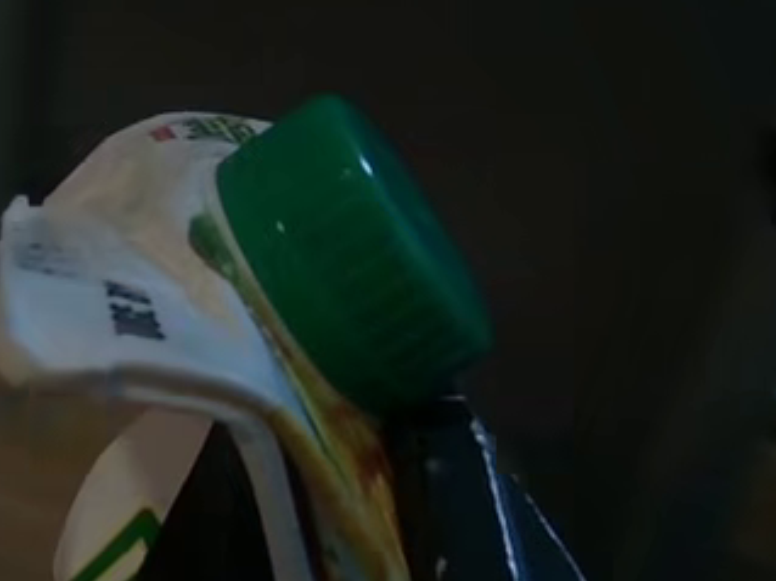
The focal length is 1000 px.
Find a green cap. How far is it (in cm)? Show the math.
Location: (351, 256)
Edge pixels: (270, 129), (436, 392)
Span in the image = √((436 − 270)² + (392 − 129)²) = 311 px
True span ≈ 2.6 cm
Distance = focal length × true span / span in the image = 1000 × 2.6 / 311 = 8.4 cm
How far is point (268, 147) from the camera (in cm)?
8.5
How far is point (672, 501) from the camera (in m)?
0.815
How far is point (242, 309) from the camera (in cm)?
7.5
